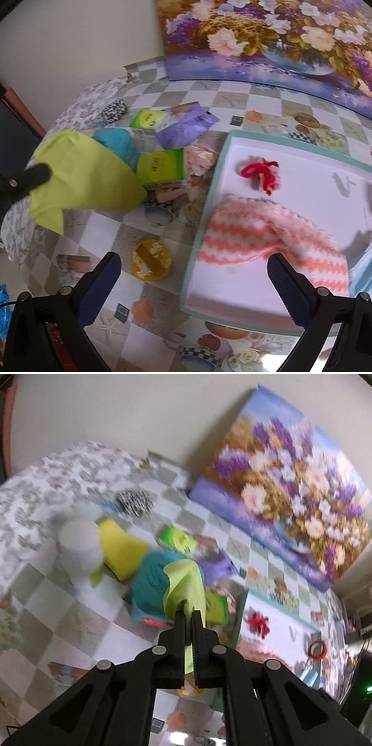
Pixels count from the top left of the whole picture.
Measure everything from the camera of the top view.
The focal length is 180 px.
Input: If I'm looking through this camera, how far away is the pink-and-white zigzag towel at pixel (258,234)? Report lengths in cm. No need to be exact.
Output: 14 cm or so.
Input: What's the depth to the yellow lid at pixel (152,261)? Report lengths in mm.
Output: Roughly 185 mm.
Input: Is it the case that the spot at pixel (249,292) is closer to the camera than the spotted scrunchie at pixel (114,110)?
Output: yes
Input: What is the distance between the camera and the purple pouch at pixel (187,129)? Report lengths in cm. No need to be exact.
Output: Approximately 26 cm.
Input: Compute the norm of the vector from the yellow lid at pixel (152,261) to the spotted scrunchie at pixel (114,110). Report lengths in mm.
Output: Estimated: 314 mm.
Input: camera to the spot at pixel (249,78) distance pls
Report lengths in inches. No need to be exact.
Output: It's 13 in away.
